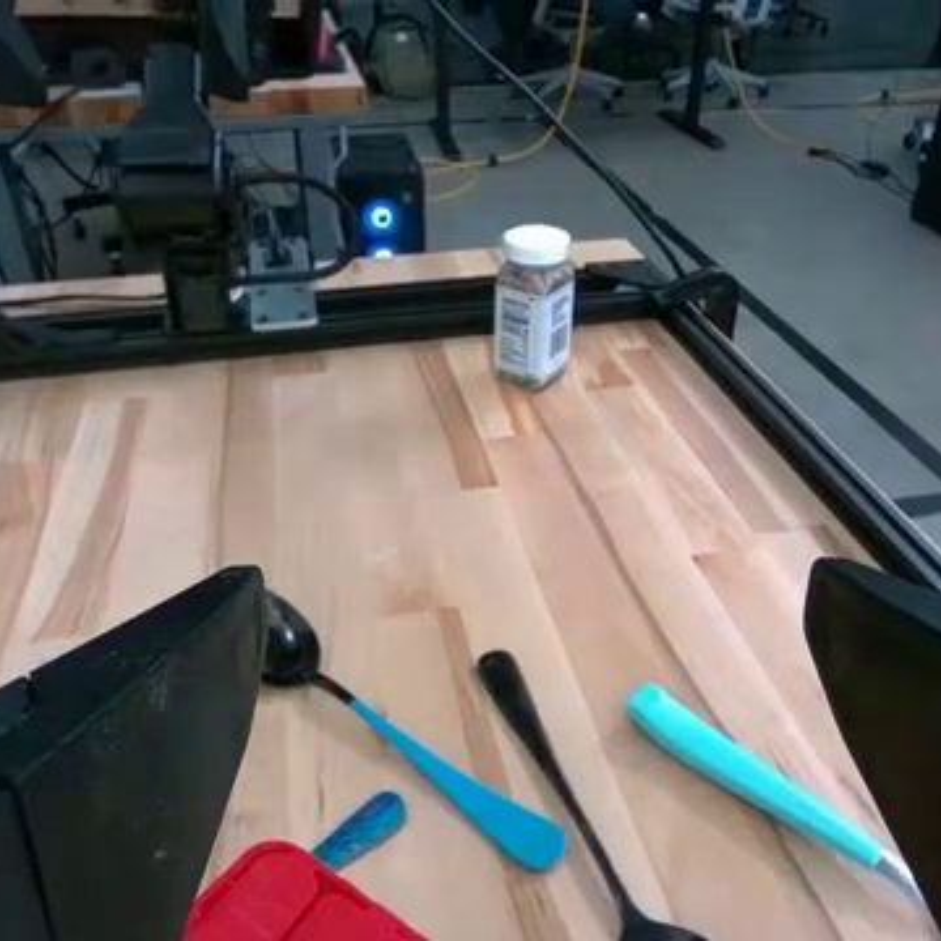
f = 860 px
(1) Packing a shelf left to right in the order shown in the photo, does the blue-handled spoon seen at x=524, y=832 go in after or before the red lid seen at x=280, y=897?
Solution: after
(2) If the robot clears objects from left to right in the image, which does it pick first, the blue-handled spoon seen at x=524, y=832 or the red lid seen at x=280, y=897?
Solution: the red lid
